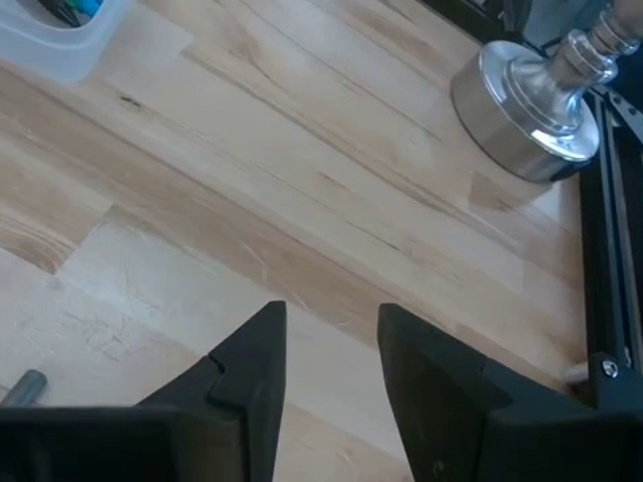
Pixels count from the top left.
which is nearer, the spot at pixel (326, 419) or the spot at pixel (253, 71)
=> the spot at pixel (326, 419)
From this vantage point, how far off is the spot at pixel (145, 172) in meters?
=> 0.21 m
How far does the spot at pixel (371, 249) lie from the point of view of this shot in meters?
=> 0.25 m
